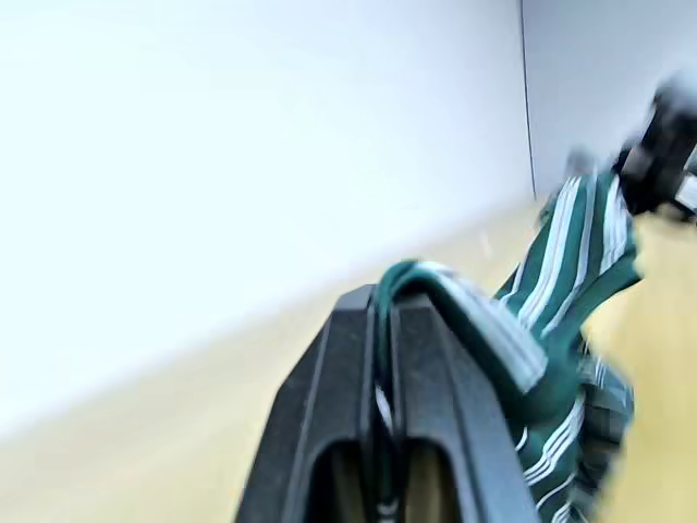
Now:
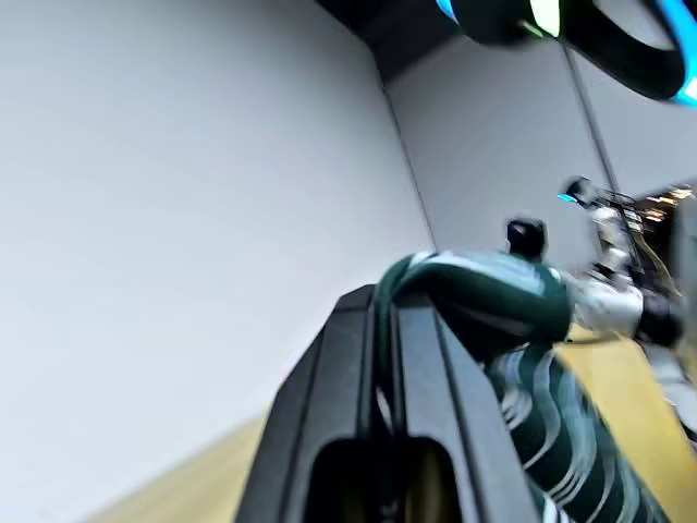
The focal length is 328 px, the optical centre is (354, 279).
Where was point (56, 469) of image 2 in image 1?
[163, 281]
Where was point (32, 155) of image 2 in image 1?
out of view
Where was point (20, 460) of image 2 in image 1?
[131, 268]
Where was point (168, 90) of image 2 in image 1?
out of view
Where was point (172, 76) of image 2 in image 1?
out of view
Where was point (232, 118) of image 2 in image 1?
out of view
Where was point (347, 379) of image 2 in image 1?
on the gripper
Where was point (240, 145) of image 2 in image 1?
out of view
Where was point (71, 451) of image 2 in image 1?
[175, 268]
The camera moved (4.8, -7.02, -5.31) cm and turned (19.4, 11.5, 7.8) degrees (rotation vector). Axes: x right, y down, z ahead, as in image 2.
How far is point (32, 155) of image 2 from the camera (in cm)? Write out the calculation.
Match in image 1: out of view, so can't triangulate
Estimated depth: about 67.8 cm
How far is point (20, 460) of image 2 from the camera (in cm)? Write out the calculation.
Match in image 1: (131, 268)
Lens distortion: too large to triangulate
Estimated depth: about 53.9 cm
